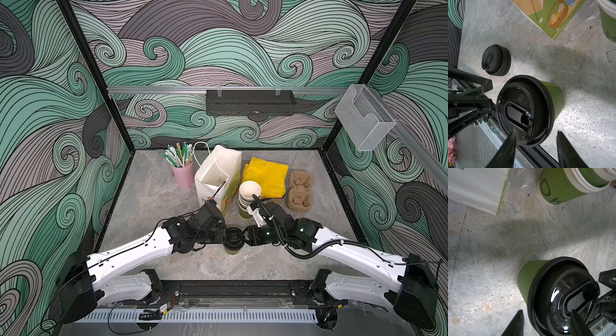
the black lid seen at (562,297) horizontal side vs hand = right
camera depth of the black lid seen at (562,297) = 0.111 meters
